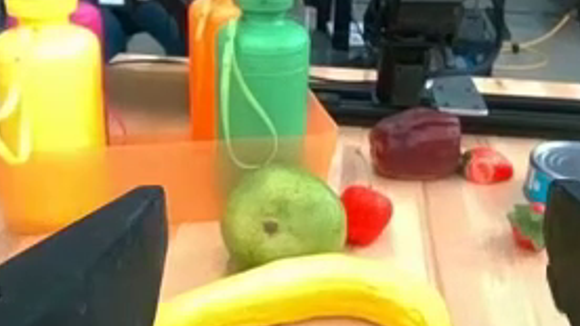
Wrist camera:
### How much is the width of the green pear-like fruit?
76mm.

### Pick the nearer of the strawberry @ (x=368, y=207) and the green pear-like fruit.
The green pear-like fruit.

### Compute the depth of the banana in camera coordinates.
397mm.

